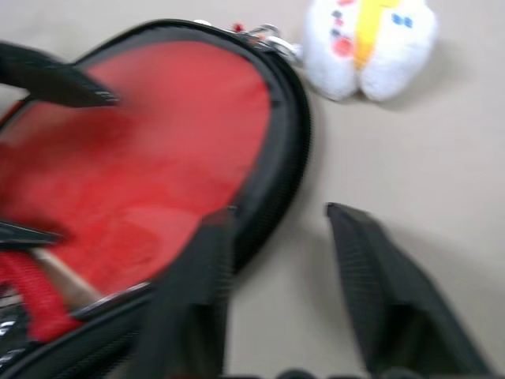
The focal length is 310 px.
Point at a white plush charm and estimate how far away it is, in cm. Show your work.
Position in the image: (368, 46)
Edges: (302, 50), (430, 50)
Size in the image = 430 - 302 = 128 px
Actual size ~ 5.8 cm
Depth = focal length * actual size / size in the image = 310 * 5.8 / 128 = 14.0 cm
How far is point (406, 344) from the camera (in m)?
0.065
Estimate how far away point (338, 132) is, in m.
0.161
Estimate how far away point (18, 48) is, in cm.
14.8
